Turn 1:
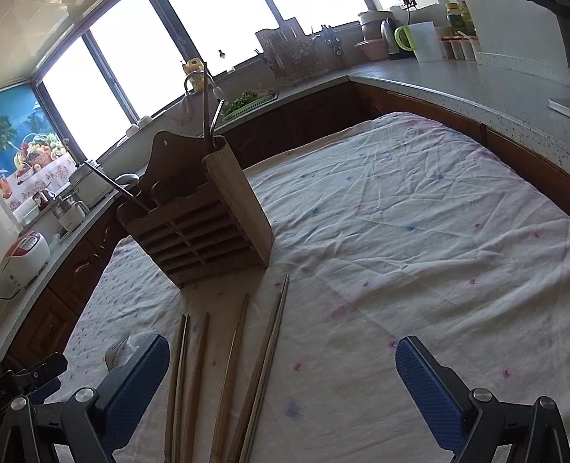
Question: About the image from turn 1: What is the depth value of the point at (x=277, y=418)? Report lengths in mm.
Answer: Around 162 millimetres.

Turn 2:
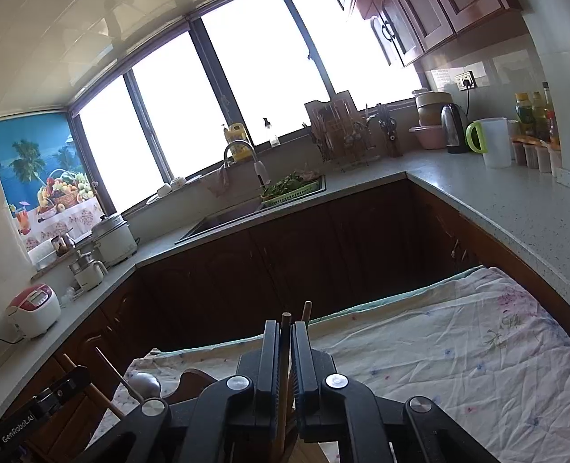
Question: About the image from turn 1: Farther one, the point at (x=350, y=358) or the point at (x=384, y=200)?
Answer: Probably the point at (x=384, y=200).

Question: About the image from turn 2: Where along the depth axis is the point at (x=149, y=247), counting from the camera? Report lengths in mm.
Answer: Around 1624 millimetres.

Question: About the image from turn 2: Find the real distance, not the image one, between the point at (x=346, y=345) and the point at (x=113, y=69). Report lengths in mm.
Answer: ~2442 millimetres

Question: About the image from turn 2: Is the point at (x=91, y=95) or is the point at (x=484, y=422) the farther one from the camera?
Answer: I think the point at (x=91, y=95).

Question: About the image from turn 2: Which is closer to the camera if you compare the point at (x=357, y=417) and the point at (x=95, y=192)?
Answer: The point at (x=357, y=417), I think.

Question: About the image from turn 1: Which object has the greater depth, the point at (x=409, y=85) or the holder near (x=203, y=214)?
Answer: The point at (x=409, y=85) lies farther out.

